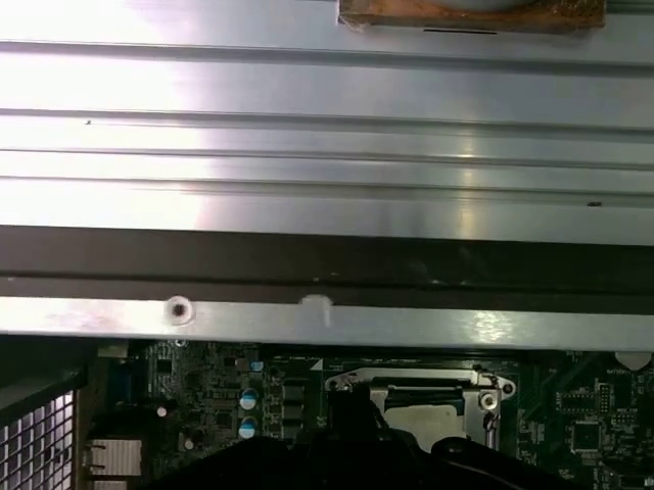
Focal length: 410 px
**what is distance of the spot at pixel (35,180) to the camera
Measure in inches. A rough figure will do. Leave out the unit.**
10

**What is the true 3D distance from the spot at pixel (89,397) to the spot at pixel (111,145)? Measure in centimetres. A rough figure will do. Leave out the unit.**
14

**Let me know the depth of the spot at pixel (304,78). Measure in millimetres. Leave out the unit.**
241

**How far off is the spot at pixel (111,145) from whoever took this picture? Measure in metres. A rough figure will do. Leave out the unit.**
0.24

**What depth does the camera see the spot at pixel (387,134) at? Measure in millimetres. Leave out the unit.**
245

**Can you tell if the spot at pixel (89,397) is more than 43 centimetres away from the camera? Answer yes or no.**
No

